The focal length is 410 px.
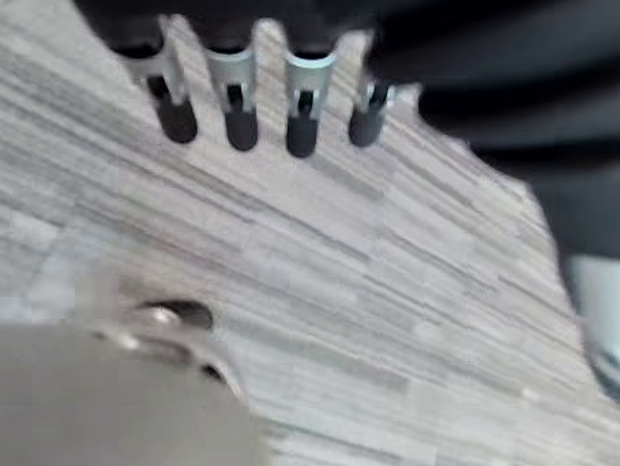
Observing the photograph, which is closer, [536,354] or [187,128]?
[187,128]

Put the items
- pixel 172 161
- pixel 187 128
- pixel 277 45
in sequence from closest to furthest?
1. pixel 187 128
2. pixel 172 161
3. pixel 277 45

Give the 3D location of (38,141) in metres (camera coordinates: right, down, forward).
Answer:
(-0.360, -0.122, 0.543)

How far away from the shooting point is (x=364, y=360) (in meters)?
0.73

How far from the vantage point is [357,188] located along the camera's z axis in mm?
768

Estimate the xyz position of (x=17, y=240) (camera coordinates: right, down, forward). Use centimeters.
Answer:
(-37.2, 0.9, 52.1)

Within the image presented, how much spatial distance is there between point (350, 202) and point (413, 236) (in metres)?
0.16

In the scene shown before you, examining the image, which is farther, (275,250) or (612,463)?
(612,463)

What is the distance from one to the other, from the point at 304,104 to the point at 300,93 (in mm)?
13

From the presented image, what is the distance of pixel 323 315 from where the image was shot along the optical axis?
2.320ft

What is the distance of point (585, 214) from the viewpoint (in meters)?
0.14

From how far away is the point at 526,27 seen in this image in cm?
9.3

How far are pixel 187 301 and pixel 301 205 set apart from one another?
0.808 ft

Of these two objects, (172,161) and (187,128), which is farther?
(172,161)

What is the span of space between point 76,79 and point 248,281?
0.38 metres

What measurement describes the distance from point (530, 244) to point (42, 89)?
1.00 m

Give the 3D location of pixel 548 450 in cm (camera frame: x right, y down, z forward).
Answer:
(51.9, 47.3, 92.1)

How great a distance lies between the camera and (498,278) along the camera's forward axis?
2.992 ft

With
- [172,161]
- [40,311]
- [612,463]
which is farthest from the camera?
[612,463]

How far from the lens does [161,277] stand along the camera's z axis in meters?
0.59

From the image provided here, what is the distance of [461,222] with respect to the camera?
2.890 ft

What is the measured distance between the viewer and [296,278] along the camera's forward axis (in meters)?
0.69

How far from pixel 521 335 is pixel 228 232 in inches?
27.28
